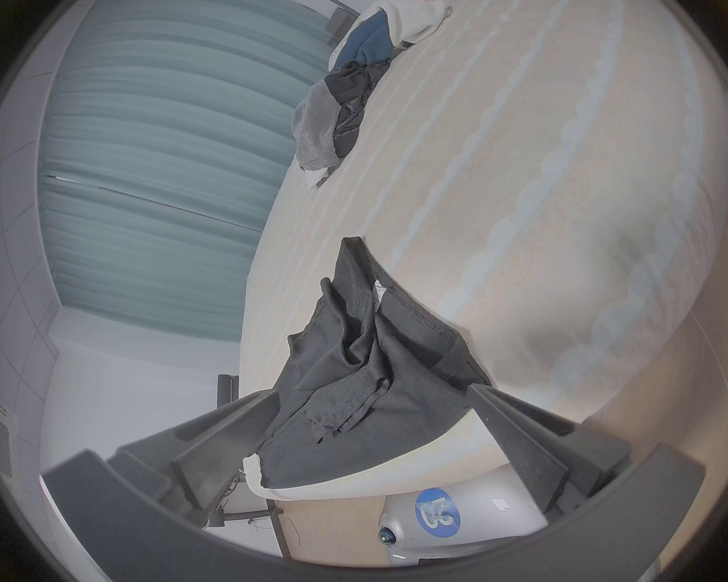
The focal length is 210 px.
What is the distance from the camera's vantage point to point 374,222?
0.227 m

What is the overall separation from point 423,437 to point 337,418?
96mm

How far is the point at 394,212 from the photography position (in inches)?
7.95

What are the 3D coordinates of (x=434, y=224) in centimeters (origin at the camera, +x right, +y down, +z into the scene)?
(5.7, -5.4, 15.7)

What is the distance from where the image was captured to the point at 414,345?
14.4 cm

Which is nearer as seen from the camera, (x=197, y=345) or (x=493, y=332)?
(x=493, y=332)

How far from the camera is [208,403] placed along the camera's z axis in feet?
6.062

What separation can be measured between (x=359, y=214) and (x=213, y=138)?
5.227ft

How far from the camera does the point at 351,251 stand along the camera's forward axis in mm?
220

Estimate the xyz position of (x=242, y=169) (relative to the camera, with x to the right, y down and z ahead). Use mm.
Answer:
(-890, -886, 1244)

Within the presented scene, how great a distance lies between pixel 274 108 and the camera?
1.040 metres

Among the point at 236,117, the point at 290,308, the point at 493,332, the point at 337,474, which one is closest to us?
the point at 493,332

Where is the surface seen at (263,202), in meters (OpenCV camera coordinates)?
(-0.803, -0.701, 1.474)

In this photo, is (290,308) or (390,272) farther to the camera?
(290,308)

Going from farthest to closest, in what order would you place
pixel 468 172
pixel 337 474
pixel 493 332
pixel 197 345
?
pixel 197 345, pixel 337 474, pixel 468 172, pixel 493 332

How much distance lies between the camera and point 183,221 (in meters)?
1.297

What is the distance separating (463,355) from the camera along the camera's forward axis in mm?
109

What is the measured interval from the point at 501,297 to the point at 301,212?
1.697ft

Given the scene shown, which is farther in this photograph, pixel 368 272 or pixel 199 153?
pixel 199 153

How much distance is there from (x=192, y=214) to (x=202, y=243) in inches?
10.58

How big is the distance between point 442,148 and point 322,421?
298 mm

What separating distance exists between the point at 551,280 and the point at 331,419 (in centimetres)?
21.4

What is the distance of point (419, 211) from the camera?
0.173 meters
